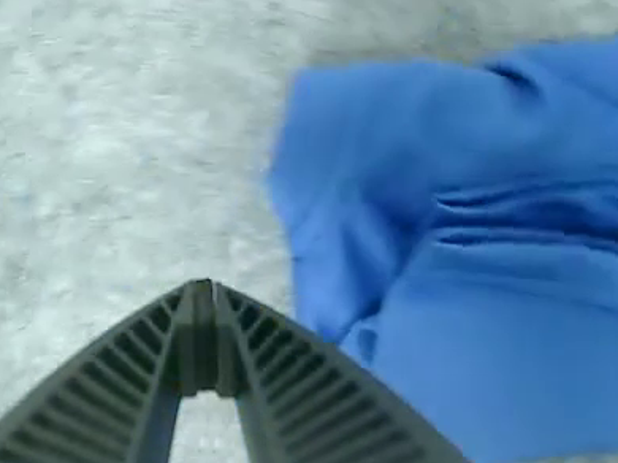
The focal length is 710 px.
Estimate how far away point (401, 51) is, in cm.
23.7
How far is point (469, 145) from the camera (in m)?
0.207
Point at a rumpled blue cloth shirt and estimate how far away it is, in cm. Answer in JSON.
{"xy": [544, 259], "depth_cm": 21.0}
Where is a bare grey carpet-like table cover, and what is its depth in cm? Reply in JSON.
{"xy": [38, 37], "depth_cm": 24.7}
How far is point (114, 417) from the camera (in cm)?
9.5
